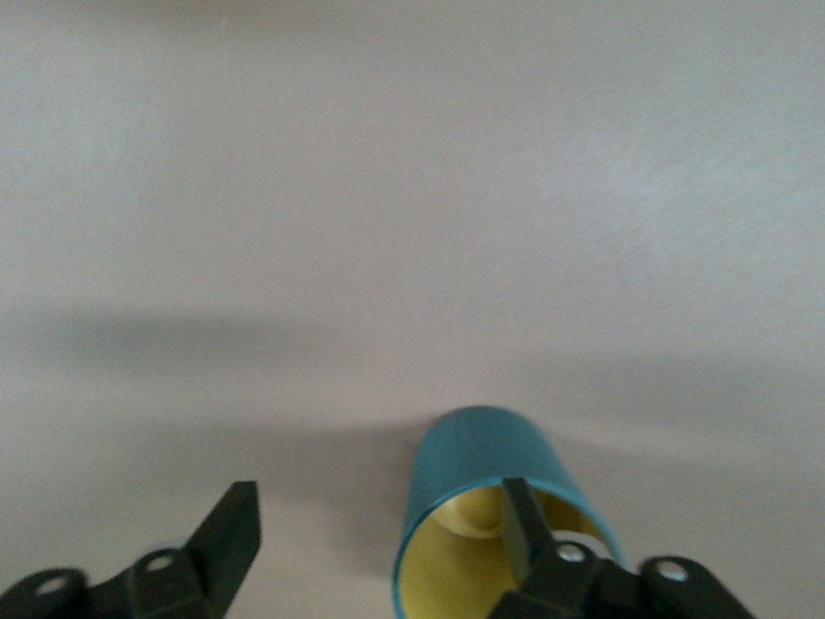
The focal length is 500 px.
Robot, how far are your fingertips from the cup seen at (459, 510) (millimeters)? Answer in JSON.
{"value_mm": 120}
